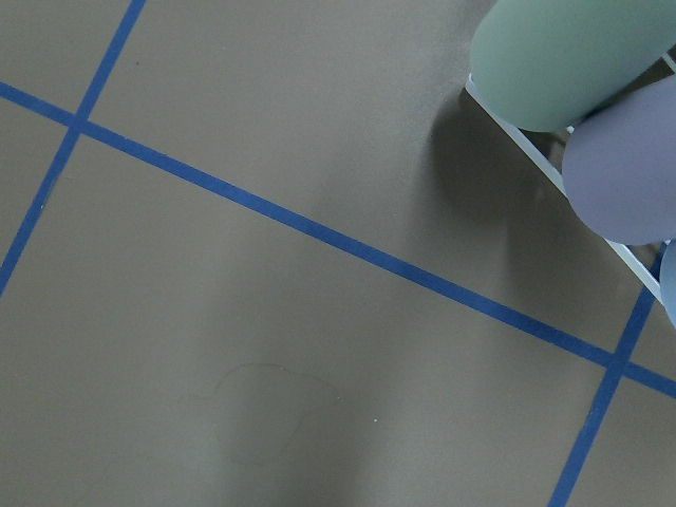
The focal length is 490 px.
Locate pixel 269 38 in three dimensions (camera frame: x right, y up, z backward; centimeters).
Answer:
(-4.8, 14.8, -33.9)

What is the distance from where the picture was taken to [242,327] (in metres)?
0.326

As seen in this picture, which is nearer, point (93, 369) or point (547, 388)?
point (547, 388)

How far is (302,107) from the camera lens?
334mm

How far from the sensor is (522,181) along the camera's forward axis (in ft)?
1.045

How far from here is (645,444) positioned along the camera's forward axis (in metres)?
0.301

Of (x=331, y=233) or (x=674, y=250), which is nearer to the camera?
(x=674, y=250)

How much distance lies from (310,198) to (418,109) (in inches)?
3.71

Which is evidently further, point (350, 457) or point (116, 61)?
point (116, 61)

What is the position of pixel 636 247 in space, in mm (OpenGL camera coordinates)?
(189, 3, -309)

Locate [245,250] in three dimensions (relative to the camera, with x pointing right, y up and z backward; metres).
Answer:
(-0.063, 0.001, -0.329)

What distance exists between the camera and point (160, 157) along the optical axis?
1.112ft

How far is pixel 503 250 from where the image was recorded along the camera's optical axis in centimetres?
31.6

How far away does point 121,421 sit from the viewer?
0.327m

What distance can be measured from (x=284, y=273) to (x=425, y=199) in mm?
106

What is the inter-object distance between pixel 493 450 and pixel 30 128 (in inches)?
15.21

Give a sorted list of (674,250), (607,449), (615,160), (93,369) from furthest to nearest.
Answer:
1. (93,369)
2. (607,449)
3. (674,250)
4. (615,160)

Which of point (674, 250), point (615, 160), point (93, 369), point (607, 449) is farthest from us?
point (93, 369)

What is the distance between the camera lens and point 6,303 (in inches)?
13.36

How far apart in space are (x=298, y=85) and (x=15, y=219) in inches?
8.70

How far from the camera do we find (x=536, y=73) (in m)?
0.224

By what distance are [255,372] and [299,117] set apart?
174 millimetres

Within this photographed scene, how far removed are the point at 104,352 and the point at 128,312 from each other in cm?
3.2
